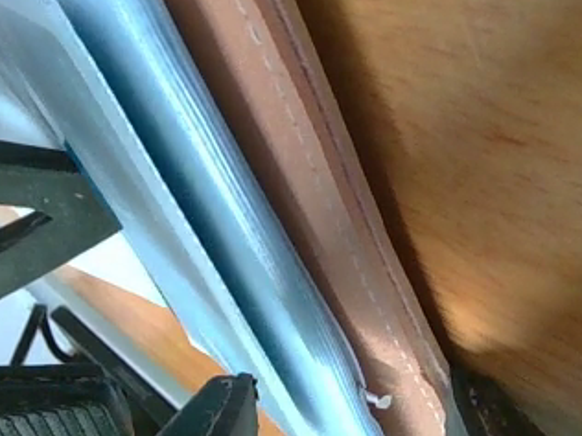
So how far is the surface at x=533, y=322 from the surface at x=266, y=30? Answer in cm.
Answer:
4.0 cm.
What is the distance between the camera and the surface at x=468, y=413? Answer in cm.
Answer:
8.3 cm.
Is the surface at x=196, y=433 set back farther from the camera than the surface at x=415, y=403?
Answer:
No.
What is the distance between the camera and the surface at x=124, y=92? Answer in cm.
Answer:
8.6 cm.
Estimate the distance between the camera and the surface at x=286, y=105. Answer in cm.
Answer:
7.1 cm.
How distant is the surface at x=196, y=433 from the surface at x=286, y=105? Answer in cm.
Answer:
3.5 cm.
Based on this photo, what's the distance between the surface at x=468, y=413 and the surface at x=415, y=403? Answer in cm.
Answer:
1.7 cm.
